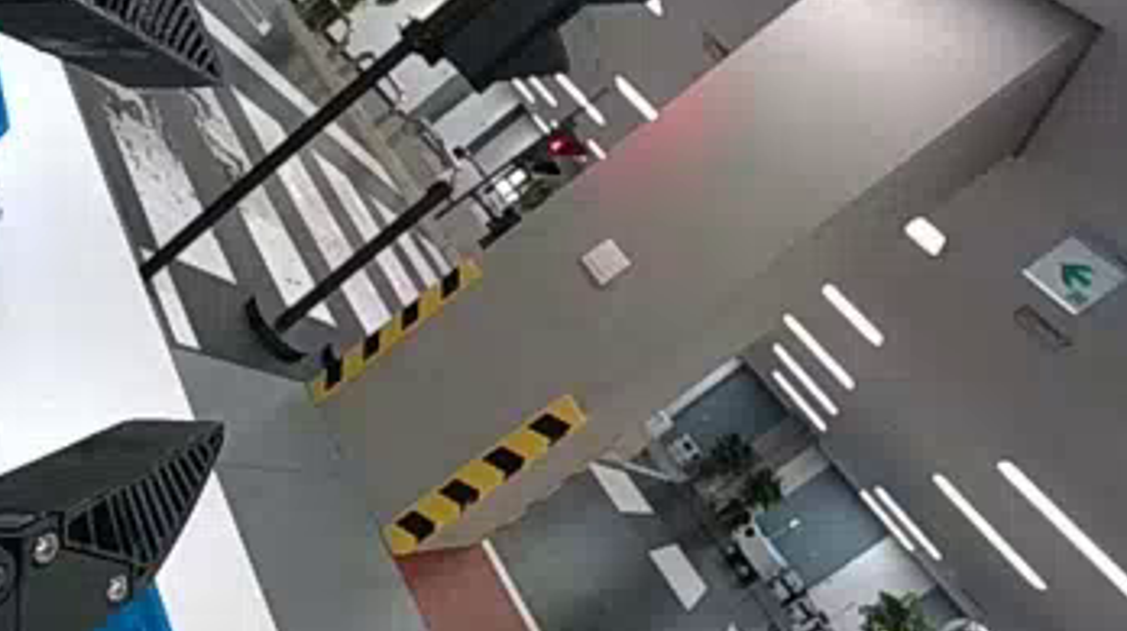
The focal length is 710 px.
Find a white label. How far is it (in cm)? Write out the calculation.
Pixel: (1073, 273)
Endpoints: (1053, 297), (1096, 253)
Size in the image = √((1096 − 1053)² + (297 − 253)²) = 62 px
Actual size ≈ 23.1 cm
Distance from the camera = focal length × actual size / size in the image = 710 × 23.1 / 62 = 264.5 cm
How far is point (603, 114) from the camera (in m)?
8.90
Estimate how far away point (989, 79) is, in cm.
209.0
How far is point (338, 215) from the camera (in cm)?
501.1
